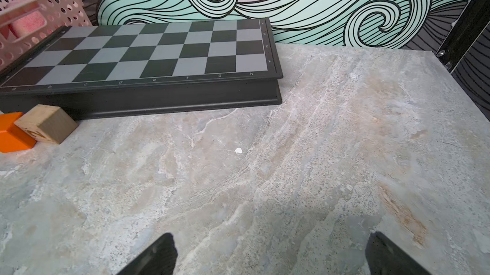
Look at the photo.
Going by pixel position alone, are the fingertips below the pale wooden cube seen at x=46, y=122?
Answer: Yes.
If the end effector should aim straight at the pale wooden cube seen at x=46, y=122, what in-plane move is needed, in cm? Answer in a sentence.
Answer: For a straight-on approach to the pale wooden cube seen at x=46, y=122, shift the end effector 24.4cm to the left and 0.2cm up.
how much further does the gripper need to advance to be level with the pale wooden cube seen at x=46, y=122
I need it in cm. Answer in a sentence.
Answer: The along-axis distance from the fingertips to the pale wooden cube seen at x=46, y=122 works out to 13.0cm.
